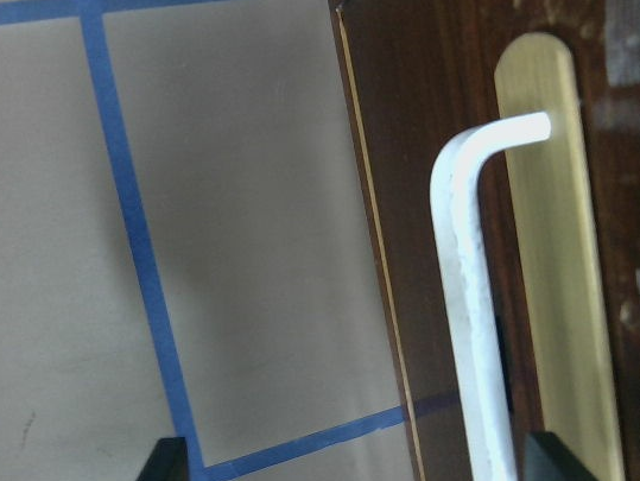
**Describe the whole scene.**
A dark brown wooden panel, likely a door, carries a white bar handle mounted over a long gold-coloured plate with a rounded end. Beside it is a plain greyish surface marked with straight blue lines. Dark tips, probably the gripper's fingers, show at the bottom edge.

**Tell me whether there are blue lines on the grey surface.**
Yes, there are blue lines.

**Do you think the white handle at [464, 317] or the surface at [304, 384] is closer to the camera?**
The white handle at [464, 317].

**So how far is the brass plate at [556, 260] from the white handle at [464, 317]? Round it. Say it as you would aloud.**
Three centimetres.

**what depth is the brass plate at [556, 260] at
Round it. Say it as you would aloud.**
Sixteen centimetres.

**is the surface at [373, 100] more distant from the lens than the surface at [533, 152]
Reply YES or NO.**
YES.

